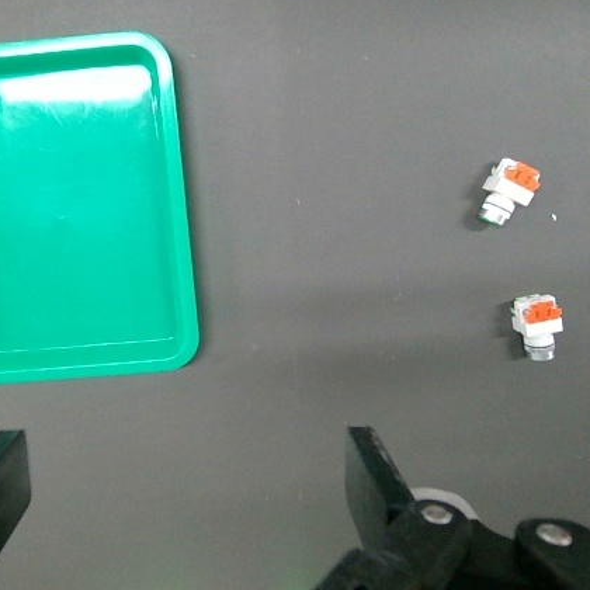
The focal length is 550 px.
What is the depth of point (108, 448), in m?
0.610
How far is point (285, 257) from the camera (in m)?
0.566
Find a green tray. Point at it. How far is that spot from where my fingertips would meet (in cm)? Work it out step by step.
Where the fingertips would meet: pixel (189, 464), depth ≈ 16.4 cm
Green tray: pixel (42, 141), depth ≈ 54.6 cm
Ahead = object depth − fingertip depth = 54.6 − 16.4 = 38.2 cm
Right of the fingertips ≈ -17.1 cm
Down from the fingertips ≈ -18.1 cm
Straight-line distance = √(ahead² + right² + down²) = √(38.2² + (-17.1)² + (-18.1)²) = 45.6 cm
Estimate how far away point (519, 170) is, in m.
0.518
